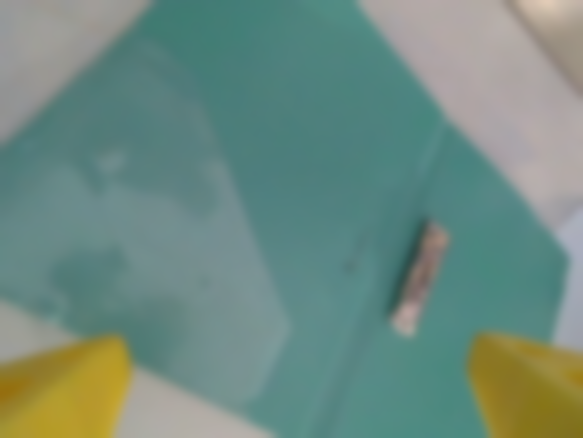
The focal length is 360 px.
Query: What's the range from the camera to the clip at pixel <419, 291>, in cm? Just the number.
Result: 29.2
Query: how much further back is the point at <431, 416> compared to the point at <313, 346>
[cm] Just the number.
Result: 4.4
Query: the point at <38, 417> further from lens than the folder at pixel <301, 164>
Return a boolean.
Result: false
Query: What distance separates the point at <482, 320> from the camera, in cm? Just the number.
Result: 33.3
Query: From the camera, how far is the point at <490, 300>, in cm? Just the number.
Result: 34.3
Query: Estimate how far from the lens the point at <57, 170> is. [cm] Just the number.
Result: 18.8
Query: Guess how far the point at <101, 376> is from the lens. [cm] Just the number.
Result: 8.2
